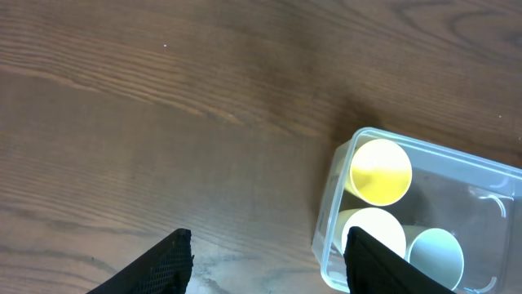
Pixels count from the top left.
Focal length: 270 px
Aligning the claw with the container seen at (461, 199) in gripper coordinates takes 0.306 m right and 0.178 m down.
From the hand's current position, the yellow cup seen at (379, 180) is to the right.
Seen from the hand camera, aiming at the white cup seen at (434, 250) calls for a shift down.
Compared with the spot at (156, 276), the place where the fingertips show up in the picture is higher.
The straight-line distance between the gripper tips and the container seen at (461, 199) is 0.438 m.
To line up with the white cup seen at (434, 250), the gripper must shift right.
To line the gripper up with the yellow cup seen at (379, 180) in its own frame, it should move 0.148 m right and 0.113 m down.
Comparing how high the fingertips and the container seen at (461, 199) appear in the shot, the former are lower.
